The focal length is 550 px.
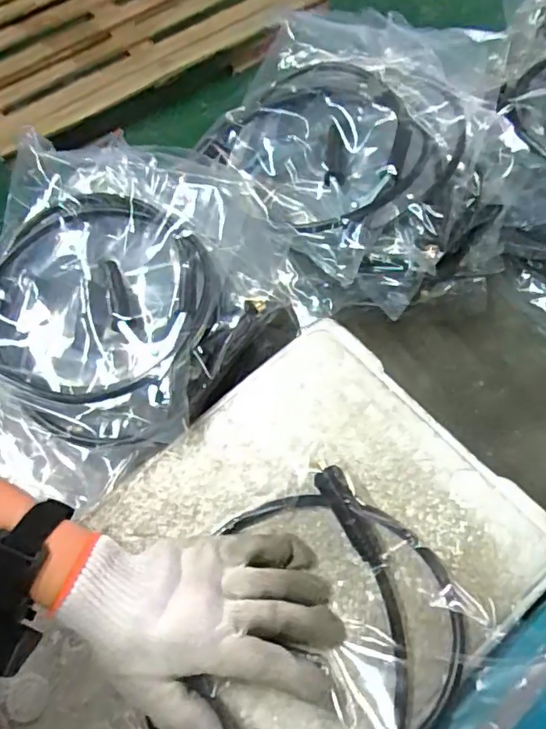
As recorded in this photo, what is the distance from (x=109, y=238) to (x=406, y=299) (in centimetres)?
28.4

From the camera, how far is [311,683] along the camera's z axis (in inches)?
14.35

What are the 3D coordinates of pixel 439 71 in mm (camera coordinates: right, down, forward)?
(173, -304, 569)

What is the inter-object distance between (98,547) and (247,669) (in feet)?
0.42

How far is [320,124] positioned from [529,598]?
0.47m

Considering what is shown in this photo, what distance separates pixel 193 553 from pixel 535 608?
258mm

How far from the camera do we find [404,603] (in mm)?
416

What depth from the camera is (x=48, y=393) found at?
1.537 feet

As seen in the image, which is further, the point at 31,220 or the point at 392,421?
the point at 31,220

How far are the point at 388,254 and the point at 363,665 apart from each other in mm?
349

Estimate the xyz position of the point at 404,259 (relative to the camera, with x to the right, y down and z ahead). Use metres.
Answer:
(0.124, -0.099, 0.513)

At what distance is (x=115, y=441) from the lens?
0.47 metres

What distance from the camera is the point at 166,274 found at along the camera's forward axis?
516 mm

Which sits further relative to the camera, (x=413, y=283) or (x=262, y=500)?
(x=413, y=283)

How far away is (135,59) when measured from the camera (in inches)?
79.58

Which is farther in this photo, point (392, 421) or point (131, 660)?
point (392, 421)

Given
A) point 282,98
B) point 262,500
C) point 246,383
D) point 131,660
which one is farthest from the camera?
point 282,98

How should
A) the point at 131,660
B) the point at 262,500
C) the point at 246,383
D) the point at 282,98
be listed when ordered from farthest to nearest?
the point at 282,98, the point at 246,383, the point at 262,500, the point at 131,660

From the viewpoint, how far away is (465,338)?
1.930 ft

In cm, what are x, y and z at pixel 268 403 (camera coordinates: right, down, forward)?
(-0.3, 3.4, 48.9)

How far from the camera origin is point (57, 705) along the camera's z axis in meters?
0.40

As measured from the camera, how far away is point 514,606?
1.337 feet

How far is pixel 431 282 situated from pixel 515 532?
261 millimetres
